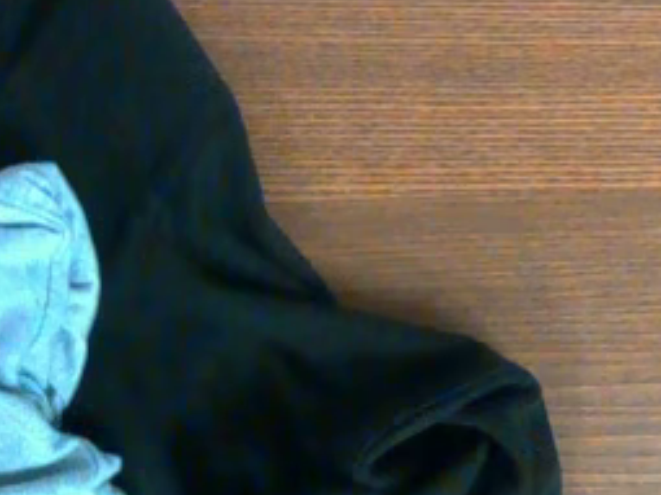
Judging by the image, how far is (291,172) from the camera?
0.302 metres

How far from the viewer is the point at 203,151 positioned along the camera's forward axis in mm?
289

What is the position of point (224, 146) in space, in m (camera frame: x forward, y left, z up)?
(0.290, 0.032, 0.032)

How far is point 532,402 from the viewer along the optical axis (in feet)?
0.846

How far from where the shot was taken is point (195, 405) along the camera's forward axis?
28.1cm

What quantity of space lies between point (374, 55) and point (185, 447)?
145mm

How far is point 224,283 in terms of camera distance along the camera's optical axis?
0.286 metres

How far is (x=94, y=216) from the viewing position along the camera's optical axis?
29.1 centimetres

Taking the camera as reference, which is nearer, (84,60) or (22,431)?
(22,431)

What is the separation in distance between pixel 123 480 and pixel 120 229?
0.258 feet

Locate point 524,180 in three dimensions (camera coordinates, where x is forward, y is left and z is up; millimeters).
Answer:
(291, -68, 24)

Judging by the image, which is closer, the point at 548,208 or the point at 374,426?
the point at 374,426

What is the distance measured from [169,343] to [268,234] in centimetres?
4.7

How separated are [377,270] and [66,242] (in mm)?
96

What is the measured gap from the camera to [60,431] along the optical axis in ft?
0.868

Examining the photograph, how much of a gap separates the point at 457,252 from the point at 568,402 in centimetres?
6.5

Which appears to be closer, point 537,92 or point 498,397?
point 498,397

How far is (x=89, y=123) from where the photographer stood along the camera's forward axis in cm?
29.4

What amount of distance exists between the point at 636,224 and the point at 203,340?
5.95 inches

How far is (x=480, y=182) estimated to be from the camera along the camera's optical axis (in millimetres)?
293

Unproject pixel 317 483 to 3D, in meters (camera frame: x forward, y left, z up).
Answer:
(0.256, 0.003, -0.071)
